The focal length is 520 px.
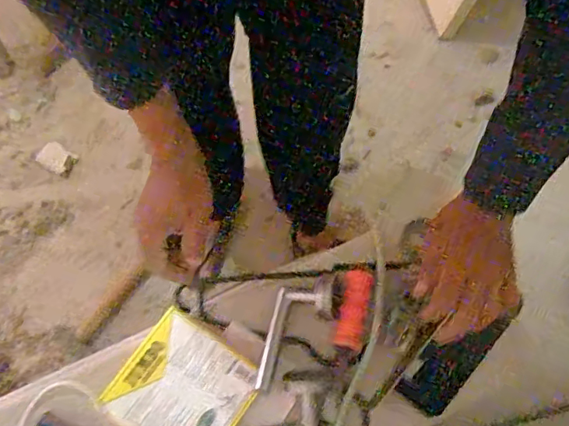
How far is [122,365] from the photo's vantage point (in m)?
0.544

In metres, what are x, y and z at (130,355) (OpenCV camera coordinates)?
(-0.168, 0.156, 0.550)

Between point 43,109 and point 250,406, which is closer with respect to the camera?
point 250,406

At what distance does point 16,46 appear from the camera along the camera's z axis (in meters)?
1.235

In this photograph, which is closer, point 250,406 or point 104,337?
point 250,406

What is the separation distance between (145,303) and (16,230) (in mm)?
330

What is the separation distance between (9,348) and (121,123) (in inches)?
21.15

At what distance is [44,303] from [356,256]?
765mm

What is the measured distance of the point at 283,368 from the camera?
1.793 feet

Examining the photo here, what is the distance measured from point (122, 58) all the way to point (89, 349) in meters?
0.696

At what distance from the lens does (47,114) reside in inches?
47.28

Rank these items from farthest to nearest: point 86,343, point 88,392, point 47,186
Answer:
point 47,186 → point 86,343 → point 88,392

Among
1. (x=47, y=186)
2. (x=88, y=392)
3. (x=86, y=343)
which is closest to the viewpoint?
(x=88, y=392)

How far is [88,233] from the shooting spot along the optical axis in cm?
111.7

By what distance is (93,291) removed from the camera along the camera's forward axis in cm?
106.8

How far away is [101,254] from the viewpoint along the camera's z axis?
1.096 m

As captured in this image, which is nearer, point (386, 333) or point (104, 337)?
point (386, 333)

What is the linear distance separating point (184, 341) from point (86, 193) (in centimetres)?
69.9

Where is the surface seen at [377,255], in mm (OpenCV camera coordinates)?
(108, 51, 598)

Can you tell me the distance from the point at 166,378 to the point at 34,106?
89.9cm

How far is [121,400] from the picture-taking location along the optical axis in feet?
1.736

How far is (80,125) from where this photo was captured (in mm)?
1187

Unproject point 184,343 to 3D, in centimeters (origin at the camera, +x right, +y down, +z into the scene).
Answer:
(-10.9, 14.3, 55.3)
